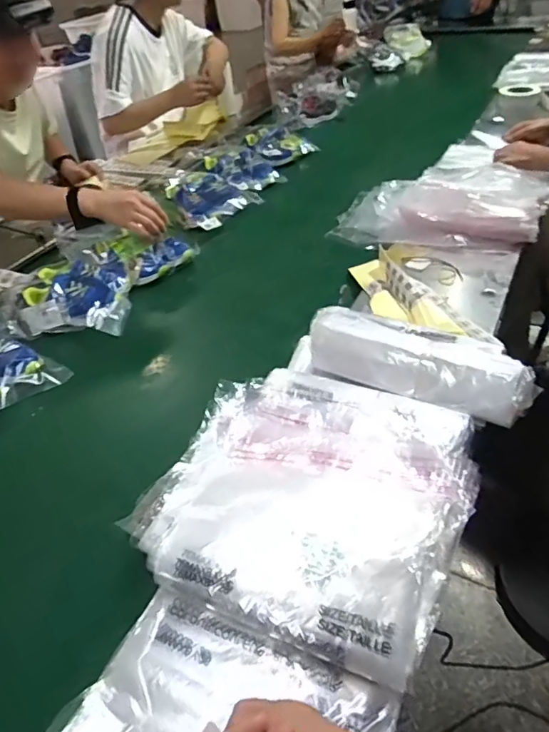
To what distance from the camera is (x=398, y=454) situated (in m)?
0.580

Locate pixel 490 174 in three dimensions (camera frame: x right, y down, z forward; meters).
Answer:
(0.488, -0.433, 1.136)

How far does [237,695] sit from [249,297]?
730 mm

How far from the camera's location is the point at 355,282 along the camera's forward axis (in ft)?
3.187

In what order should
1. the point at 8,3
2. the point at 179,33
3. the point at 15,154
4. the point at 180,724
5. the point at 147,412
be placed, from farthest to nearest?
the point at 179,33 > the point at 15,154 > the point at 8,3 > the point at 147,412 > the point at 180,724

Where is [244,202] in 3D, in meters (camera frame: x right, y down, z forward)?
(-0.074, -0.400, 1.233)

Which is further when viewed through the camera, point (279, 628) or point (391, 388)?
point (391, 388)

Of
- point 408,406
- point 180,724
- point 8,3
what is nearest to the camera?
point 180,724

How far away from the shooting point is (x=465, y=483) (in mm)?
553

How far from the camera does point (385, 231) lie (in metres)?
1.085

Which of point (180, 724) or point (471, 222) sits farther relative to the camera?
point (471, 222)

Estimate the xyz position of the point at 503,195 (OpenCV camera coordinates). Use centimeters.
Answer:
(49.7, -36.9, 108.8)

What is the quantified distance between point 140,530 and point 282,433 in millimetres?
207

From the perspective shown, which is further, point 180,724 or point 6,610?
point 6,610

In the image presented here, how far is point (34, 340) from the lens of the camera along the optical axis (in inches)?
36.53

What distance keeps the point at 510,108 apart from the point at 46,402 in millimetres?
1814

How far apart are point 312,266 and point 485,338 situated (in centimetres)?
41.2

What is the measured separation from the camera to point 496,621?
1162 mm

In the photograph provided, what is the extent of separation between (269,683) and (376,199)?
1.044m

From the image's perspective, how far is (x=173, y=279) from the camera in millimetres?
1088

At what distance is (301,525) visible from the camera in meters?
0.517

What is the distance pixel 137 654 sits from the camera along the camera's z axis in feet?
1.595

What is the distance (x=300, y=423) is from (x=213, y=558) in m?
0.209
